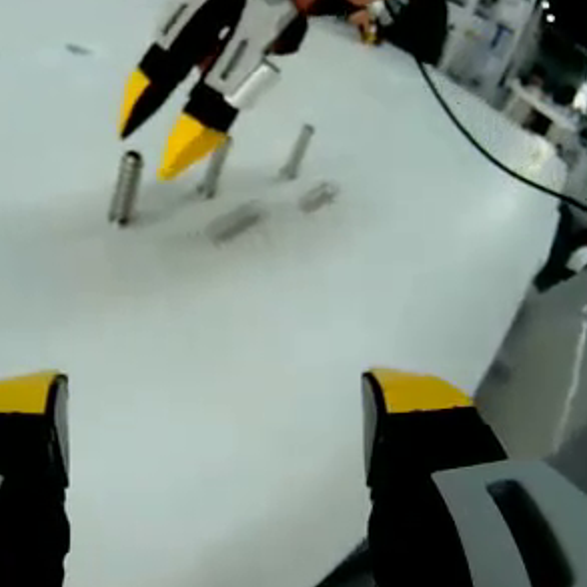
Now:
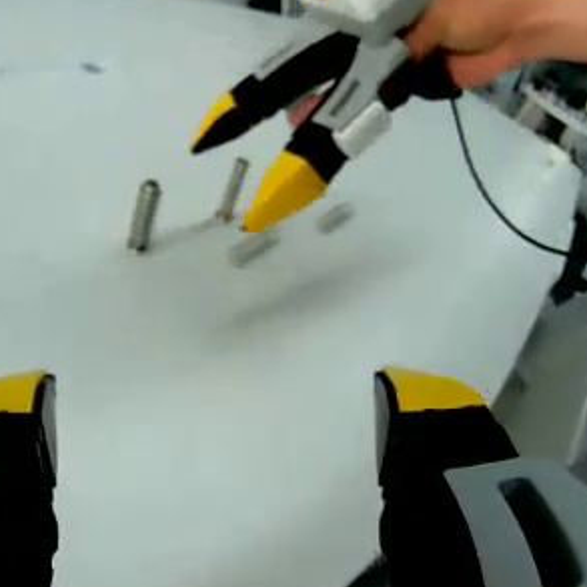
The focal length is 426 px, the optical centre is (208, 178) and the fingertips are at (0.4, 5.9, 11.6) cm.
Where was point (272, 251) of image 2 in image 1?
[253, 227]
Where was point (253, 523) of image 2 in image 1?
[242, 506]
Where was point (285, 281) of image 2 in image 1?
[267, 257]
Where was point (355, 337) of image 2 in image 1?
[340, 317]
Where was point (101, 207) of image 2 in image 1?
[79, 181]
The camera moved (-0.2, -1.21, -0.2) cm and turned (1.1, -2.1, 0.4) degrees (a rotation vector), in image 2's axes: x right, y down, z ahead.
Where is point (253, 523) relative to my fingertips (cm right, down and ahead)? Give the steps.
Same point in image 1: (242, 506)
Lens distortion: too large to triangulate
Estimated depth ≈ 15.8 cm
Right of the camera ≈ 2.2 cm
Down from the camera ≈ 17.1 cm
From the fingertips = (right, down, depth) - fingertips = (2.2, 17.1, 15.8) - (0.4, 5.9, 11.6) = (1.8, 11.2, 4.2) cm
Would the fingertips close on that exact spot? no
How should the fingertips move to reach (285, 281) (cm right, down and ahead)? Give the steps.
Same point in image 1: (267, 257)
Lens distortion: too large to triangulate
Estimated depth ≈ 31.8 cm
Right of the camera ≈ 5.9 cm
Down from the camera ≈ 8.0 cm
From the fingertips = (right, down, depth) - fingertips = (5.9, 8.0, 31.8) - (0.4, 5.9, 11.6) = (5.5, 2.1, 20.2) cm
Would the fingertips close on that exact spot? no
